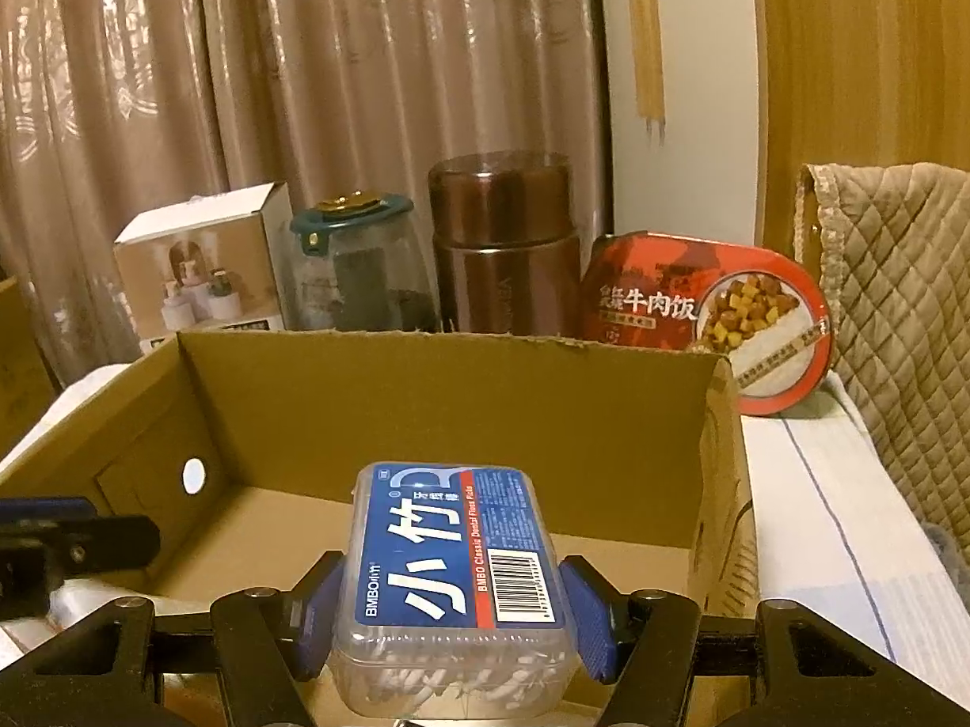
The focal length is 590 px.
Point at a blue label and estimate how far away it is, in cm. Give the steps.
Position in the image: (454, 540)
Endpoints: (363, 544), (545, 548)
Span in pixels = sqrt((545 - 363)^2 + (548 - 544)^2) = 182 px
Physical span: about 4.2 cm
Distance from the camera = focal length * physical span / span in pixels = 590 * 4.2 / 182 = 13.6 cm
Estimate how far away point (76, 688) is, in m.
0.06
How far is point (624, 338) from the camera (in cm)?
47.0
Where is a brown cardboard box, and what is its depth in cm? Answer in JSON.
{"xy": [625, 440], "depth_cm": 29.9}
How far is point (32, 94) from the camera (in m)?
1.14
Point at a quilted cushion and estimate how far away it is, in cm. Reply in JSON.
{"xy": [946, 283], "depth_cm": 41.7}
